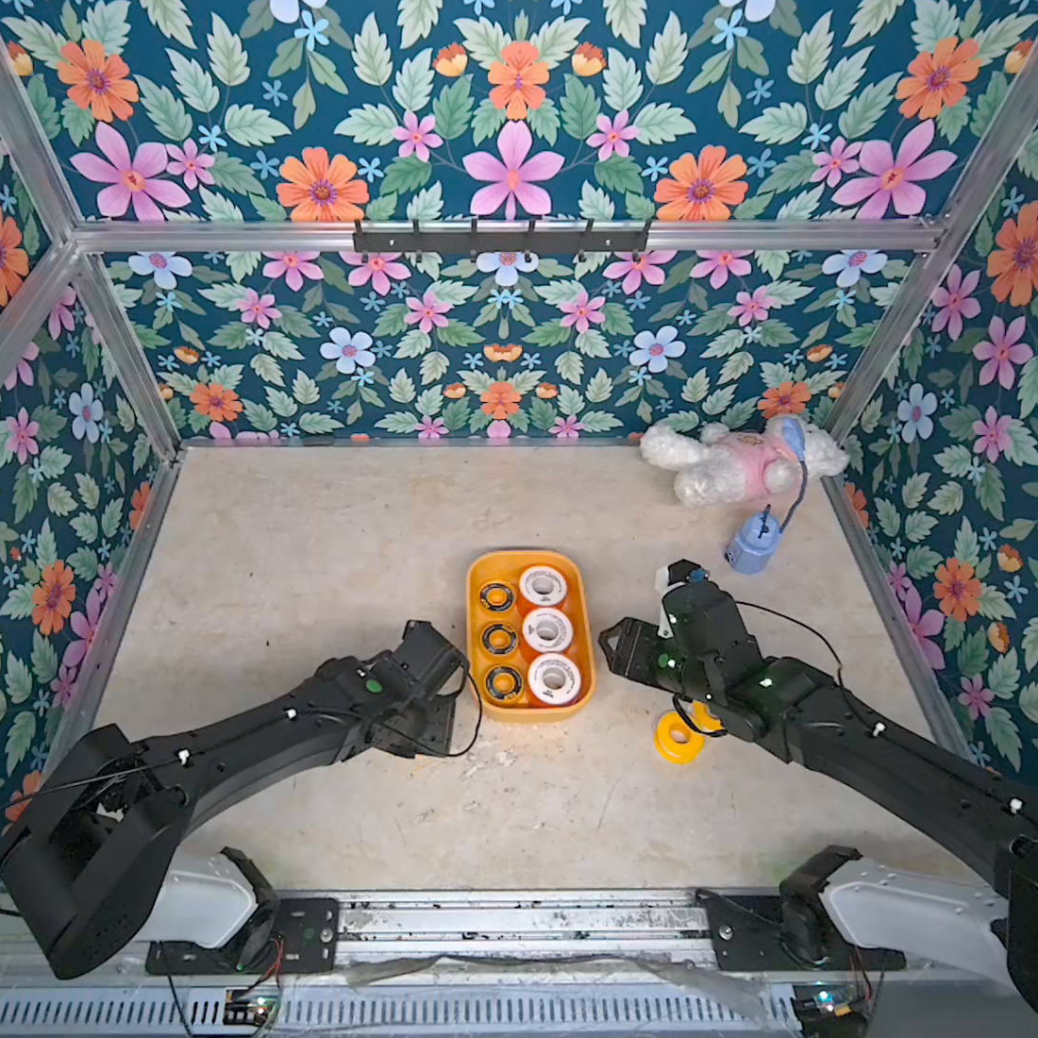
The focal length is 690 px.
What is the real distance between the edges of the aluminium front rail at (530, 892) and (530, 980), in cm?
8.3
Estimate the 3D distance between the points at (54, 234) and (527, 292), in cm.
65.6
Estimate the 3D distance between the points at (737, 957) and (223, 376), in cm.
106.8
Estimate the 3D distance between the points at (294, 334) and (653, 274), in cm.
55.7
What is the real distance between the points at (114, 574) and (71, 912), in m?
0.77
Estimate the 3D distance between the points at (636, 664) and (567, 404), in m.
0.57
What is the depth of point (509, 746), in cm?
89.0
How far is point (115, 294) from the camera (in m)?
1.03
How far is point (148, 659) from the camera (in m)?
0.97
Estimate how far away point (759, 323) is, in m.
1.08
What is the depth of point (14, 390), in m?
0.86
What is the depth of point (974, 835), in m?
0.46
